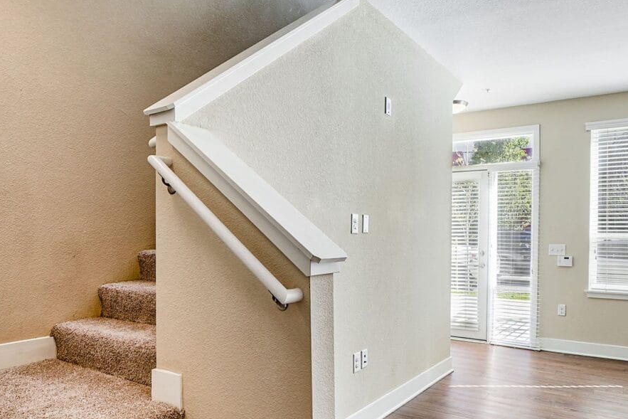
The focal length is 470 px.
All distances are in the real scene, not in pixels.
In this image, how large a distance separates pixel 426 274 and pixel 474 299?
1.98 metres

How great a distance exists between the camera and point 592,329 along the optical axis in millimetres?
4621

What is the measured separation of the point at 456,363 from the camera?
437 centimetres

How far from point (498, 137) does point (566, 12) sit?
240cm

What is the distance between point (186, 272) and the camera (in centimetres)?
174

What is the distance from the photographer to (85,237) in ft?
8.32

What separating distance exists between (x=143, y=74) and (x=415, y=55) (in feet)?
6.27

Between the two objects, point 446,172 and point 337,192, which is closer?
point 337,192

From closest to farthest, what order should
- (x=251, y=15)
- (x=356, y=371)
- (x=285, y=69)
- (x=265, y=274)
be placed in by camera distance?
1. (x=265, y=274)
2. (x=285, y=69)
3. (x=356, y=371)
4. (x=251, y=15)

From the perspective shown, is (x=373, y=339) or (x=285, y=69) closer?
(x=285, y=69)

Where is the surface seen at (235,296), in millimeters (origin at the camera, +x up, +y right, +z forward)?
(-298, -261, 1587)

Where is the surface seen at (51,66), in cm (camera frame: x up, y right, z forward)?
(68, -126, 243)

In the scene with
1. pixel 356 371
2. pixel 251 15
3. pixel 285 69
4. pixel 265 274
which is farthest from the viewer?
pixel 251 15

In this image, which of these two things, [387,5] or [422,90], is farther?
[422,90]

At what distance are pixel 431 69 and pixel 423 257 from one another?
4.95 ft

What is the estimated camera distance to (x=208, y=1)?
10.9ft

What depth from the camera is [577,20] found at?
3.14 metres

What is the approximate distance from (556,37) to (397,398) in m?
2.81

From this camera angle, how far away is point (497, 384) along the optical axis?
373 cm

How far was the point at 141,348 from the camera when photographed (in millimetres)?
1958

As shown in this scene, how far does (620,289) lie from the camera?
14.8 ft

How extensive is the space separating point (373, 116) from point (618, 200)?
10.3 ft

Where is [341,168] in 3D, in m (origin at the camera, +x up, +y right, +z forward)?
(0.22, 0.16, 2.72)
